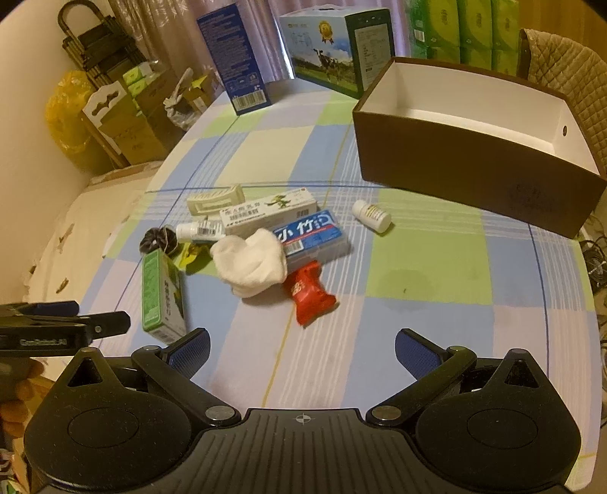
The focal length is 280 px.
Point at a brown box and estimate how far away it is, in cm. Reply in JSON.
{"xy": [498, 143], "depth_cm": 23.7}
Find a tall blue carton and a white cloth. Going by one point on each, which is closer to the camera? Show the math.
Tall blue carton: at (222, 28), depth ≈ 43.0 cm
White cloth: at (251, 265), depth ≈ 30.6 cm
Compare the depths: 30.6 < 43.0
Closer: white cloth
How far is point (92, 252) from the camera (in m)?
0.97
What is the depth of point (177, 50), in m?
1.32
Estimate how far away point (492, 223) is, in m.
0.32
